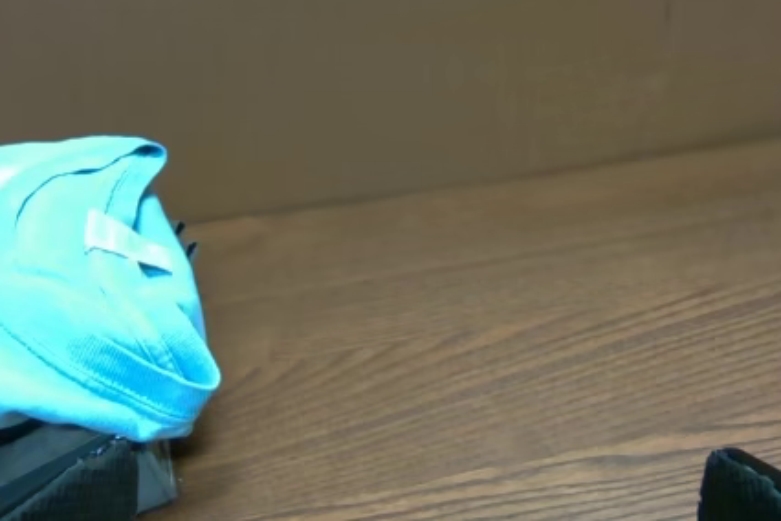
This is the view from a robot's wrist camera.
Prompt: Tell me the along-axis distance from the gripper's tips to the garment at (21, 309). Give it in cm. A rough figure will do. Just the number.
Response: 15

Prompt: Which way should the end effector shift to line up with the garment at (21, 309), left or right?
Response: left

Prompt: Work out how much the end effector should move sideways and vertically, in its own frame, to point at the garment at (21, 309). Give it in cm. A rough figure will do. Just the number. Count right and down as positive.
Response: -18, 6

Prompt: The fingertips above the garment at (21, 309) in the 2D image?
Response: no

